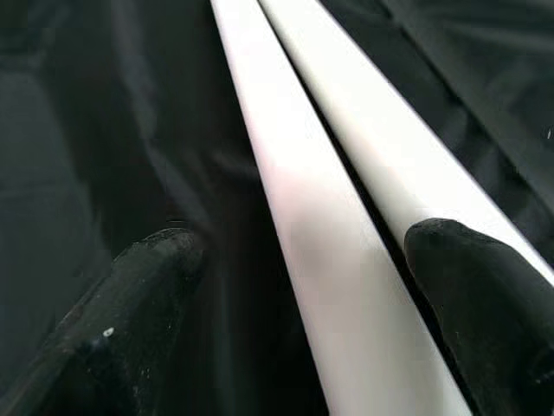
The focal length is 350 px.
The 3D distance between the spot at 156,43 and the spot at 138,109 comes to 2.8 inches.
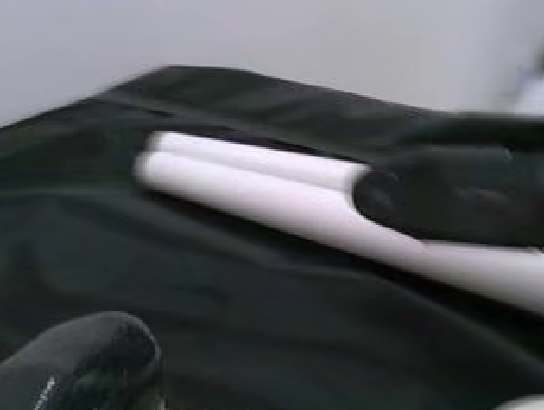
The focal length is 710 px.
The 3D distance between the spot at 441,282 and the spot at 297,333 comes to 2.9 inches.
